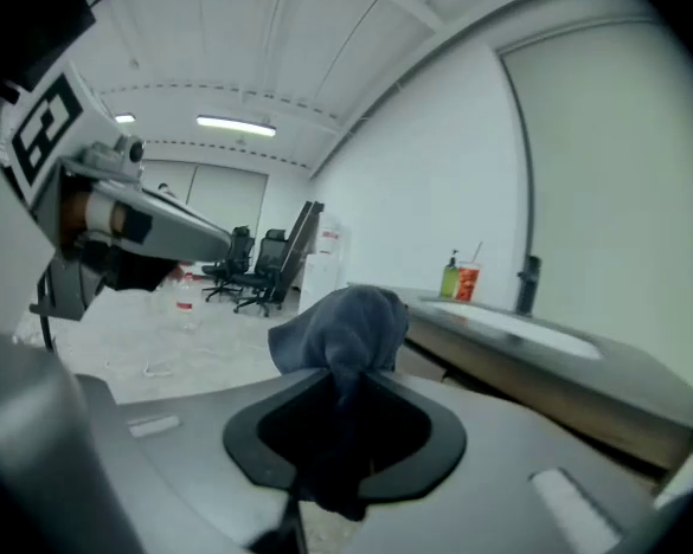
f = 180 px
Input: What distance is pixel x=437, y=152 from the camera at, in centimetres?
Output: 85.9 cm.
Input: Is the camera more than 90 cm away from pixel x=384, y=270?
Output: Yes.
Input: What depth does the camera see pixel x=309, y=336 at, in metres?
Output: 0.104 m.
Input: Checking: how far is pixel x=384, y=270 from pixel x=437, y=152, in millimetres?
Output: 848 mm.
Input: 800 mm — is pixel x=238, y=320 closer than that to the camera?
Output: No.
